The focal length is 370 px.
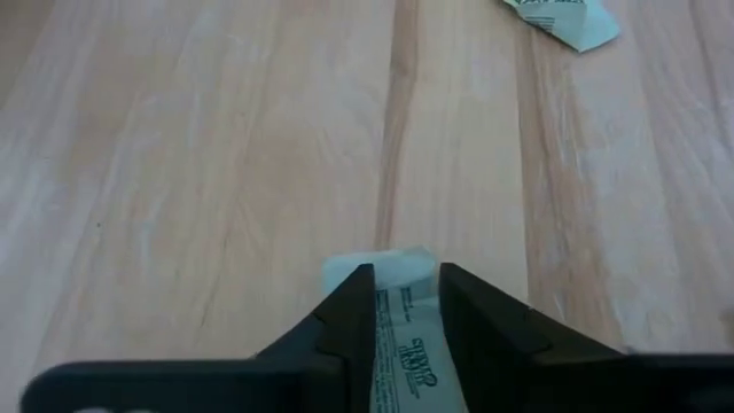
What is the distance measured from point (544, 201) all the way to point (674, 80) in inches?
3.23

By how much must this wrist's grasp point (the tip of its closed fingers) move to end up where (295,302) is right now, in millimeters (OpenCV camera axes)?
(-33, 9, 5)

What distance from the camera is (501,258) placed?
4.75 inches

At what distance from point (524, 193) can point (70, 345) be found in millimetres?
152

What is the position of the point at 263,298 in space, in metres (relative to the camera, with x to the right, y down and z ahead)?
(-0.033, 0.027, 0.115)

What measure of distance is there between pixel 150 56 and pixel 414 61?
4.22 inches

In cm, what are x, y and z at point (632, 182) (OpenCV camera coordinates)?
(9.4, -1.0, 13.1)

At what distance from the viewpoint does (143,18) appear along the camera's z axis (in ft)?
0.515

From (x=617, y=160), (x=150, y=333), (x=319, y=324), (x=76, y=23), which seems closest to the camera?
(x=319, y=324)

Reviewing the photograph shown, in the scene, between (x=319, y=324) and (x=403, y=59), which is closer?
(x=319, y=324)

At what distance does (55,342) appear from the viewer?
0.110 metres

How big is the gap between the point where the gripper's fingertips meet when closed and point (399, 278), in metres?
0.003

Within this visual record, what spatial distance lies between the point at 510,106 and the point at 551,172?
0.030 m

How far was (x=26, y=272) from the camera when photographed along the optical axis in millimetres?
117

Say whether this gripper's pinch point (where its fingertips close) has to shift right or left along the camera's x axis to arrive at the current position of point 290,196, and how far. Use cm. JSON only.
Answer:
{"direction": "left", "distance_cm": 3.7}

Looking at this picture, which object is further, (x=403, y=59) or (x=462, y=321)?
(x=403, y=59)

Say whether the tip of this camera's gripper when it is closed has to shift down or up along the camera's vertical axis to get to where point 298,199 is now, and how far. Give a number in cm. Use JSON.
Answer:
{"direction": "up", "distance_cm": 2.3}

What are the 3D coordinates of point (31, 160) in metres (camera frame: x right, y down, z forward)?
(-0.121, -0.018, 0.132)

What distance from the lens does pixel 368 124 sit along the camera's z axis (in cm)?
13.9

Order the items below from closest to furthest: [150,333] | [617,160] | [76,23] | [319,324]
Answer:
[319,324], [150,333], [617,160], [76,23]

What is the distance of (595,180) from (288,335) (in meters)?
0.120

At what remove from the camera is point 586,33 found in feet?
0.509

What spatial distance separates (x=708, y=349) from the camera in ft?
0.365

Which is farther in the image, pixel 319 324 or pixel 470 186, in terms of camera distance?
pixel 470 186

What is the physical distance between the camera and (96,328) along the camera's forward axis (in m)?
0.111

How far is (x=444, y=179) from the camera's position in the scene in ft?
0.429
